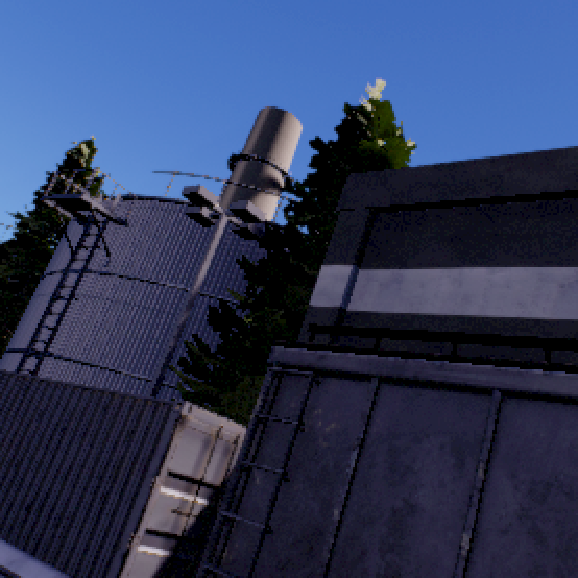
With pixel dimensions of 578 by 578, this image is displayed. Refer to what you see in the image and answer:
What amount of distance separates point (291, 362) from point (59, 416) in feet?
16.7

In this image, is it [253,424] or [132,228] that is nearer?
[253,424]

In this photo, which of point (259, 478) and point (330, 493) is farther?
point (259, 478)

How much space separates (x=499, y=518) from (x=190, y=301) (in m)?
12.6

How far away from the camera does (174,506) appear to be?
8.91 metres

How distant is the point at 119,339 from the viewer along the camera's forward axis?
22.3 meters

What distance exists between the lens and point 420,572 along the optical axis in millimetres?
5459

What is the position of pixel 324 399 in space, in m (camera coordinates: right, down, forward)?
(0.41, 1.14, 6.96)

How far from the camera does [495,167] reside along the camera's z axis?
13.1 meters

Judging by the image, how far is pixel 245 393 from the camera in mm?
17762

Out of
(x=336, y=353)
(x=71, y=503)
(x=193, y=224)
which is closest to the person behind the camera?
(x=336, y=353)

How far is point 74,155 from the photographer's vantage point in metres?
34.9

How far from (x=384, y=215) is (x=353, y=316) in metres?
2.49

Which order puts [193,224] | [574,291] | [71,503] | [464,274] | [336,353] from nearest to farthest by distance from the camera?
[336,353], [71,503], [574,291], [464,274], [193,224]

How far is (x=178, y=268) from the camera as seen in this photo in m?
22.8

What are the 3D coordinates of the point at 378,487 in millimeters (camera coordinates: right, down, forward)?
(848, 1800, 6074)

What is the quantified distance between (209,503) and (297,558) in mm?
3221

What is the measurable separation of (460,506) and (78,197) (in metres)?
20.0

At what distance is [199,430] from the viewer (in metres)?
9.16

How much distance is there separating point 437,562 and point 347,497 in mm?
1102

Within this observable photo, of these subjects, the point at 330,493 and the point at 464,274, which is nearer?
the point at 330,493

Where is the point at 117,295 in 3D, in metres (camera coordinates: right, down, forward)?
(-5.54, 0.17, 23.15)

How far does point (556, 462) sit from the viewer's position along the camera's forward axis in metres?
5.09
